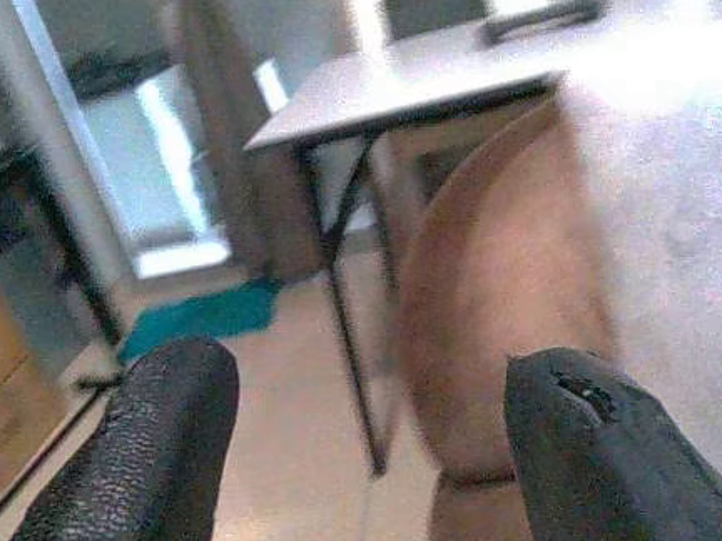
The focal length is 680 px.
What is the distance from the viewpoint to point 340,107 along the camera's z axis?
1055 mm

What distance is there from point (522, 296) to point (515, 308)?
0.052 feet

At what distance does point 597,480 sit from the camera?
7.2cm

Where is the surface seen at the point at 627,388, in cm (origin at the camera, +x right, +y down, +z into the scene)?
(3.1, 1.4, 8.0)

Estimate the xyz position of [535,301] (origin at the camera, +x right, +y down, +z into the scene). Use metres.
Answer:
(0.184, 0.034, 0.731)

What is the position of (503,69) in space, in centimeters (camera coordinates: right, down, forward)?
(20.0, -28.2, 99.2)

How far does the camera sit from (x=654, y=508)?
0.210 feet

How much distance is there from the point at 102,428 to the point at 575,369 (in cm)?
5.8

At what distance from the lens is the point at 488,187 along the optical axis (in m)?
0.768

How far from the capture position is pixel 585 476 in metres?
0.074

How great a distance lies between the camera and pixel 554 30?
115.8 cm

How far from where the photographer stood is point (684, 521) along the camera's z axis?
6.2cm

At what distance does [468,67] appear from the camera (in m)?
1.066

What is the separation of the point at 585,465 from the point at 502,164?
0.739 m

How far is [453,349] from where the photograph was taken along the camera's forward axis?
0.690m
